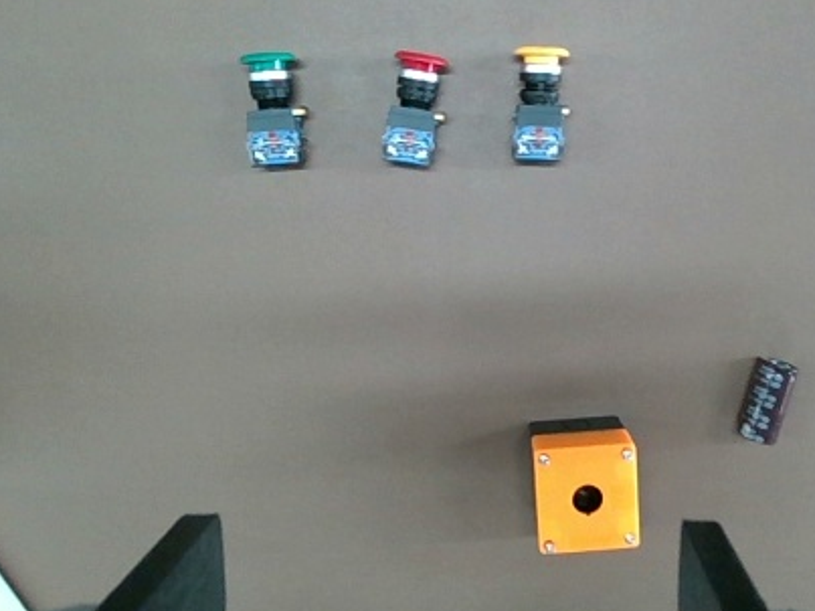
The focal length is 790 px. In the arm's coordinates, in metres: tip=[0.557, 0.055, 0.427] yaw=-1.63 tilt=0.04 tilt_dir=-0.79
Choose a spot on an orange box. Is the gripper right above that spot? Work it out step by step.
Orange box: pixel (583, 456)
Spot straight below the gripper: (476, 285)
Gap right in the picture ~ 0.073 m
Gap up in the picture ~ -0.116 m
Picture right, in the arm's axes = (cos(yaw), sin(yaw)) = (cos(-1.63), sin(-1.63)) = (-0.059, -0.998)
Picture up, in the arm's axes = (-sin(yaw), cos(yaw)) = (0.998, -0.059)
Move = gap right * picture right + gap up * picture up = 0.073 * (-0.059, -0.998) + (-0.116) * (0.998, -0.059) = (-0.120, -0.066) m
Target = tip + move = (0.557, 0.055) + (-0.120, -0.066) = (0.437, -0.011) m
Length of the move = sqrt((-0.120)**2 + (-0.066)**2) = 0.137 m
Lined up (within 0.02 m)? 0.137 >= 0.02, so no
